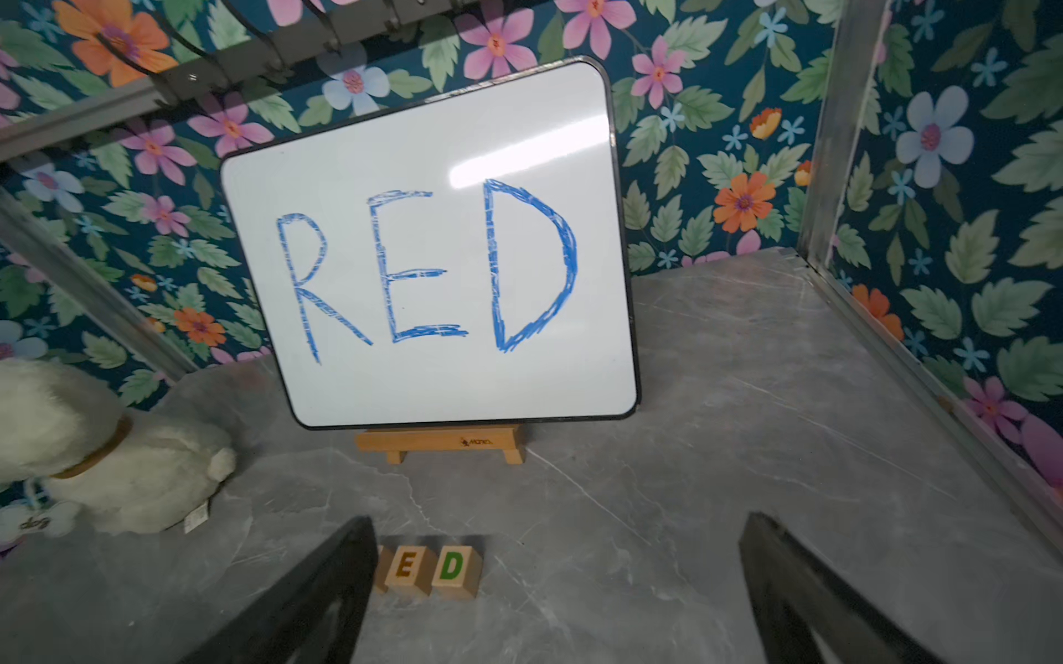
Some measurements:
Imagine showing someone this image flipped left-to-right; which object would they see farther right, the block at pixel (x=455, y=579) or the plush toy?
The plush toy.

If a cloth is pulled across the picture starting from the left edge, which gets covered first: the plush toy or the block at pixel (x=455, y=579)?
The plush toy.

